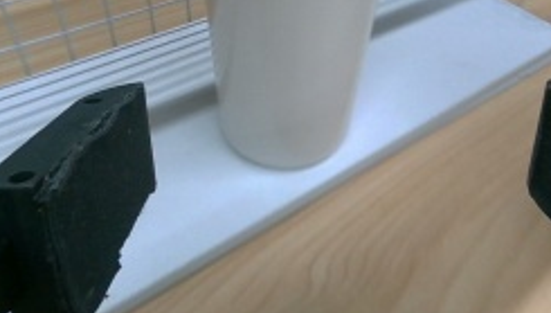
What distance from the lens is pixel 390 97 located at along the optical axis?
0.922 ft

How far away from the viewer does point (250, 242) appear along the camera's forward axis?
0.233 m

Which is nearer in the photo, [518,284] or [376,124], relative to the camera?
[518,284]

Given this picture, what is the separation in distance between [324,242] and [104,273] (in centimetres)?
16.0

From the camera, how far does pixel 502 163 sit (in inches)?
10.50

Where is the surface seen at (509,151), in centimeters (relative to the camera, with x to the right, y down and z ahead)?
(13.5, -0.2, 27.3)

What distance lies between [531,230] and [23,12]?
0.361 m

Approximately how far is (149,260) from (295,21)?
0.116 meters

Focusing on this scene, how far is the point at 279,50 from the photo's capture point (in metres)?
0.188

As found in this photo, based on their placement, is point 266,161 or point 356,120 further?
point 356,120

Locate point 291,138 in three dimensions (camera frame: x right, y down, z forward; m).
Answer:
(0.008, -0.008, 0.224)

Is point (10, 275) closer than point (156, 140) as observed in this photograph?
Yes

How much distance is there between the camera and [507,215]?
24.4 cm

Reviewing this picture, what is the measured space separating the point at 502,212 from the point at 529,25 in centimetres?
16.9

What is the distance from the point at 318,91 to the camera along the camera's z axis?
0.677ft

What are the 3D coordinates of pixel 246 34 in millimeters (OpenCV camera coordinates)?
(-11, -47, 189)

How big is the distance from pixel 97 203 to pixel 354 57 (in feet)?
0.484

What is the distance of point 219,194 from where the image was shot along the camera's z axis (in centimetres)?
23.4

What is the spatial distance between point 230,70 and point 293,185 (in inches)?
2.54

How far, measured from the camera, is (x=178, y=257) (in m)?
0.213

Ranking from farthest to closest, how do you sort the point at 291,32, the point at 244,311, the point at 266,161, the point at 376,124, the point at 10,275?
the point at 376,124 > the point at 266,161 > the point at 244,311 > the point at 291,32 > the point at 10,275

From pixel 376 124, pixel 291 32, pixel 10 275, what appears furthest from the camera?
pixel 376 124

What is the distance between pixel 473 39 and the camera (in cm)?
32.3
